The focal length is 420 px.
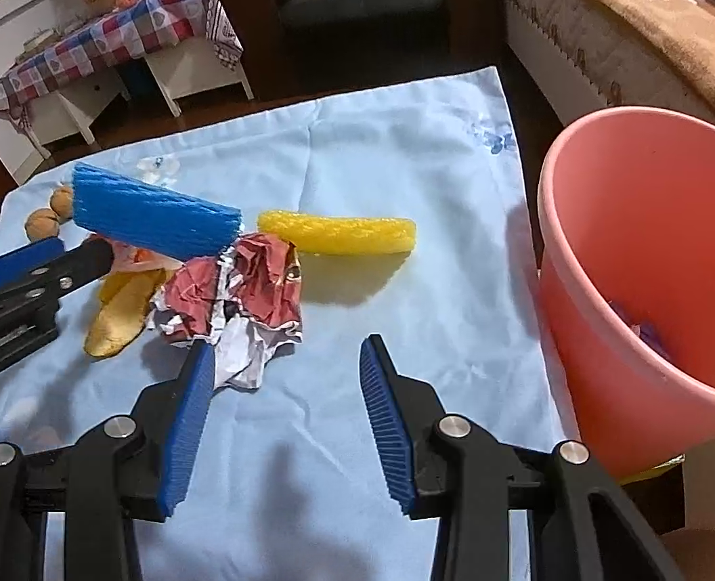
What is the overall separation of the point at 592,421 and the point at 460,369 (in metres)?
0.086

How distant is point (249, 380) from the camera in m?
0.202

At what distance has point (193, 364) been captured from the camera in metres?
0.104

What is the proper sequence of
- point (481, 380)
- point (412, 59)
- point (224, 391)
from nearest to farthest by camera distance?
point (481, 380), point (224, 391), point (412, 59)

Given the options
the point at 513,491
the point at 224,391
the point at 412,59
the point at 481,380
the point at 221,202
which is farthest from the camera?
the point at 412,59

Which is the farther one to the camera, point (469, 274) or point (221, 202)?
point (221, 202)

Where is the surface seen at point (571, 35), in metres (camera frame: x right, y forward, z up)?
(0.482, 0.678, 0.507)

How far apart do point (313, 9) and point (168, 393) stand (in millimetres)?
1367

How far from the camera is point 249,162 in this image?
12.82 inches

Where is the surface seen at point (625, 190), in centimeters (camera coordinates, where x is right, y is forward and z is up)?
(21.1, 26.7, 6.8)

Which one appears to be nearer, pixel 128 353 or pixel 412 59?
pixel 128 353

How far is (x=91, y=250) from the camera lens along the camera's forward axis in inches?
6.77

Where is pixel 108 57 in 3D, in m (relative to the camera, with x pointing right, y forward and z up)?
(-0.957, 1.234, 0.912)

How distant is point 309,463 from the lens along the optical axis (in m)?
0.179

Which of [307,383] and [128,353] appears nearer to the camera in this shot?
[307,383]

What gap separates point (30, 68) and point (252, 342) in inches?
77.33

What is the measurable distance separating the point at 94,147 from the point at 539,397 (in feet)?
6.705

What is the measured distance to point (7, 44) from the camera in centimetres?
125.7

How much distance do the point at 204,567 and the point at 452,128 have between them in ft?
1.042

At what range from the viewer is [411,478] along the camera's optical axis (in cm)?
7.3

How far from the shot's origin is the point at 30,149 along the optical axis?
157.8 cm

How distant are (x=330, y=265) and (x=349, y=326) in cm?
4.4

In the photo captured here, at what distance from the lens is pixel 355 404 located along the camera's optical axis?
0.194 meters
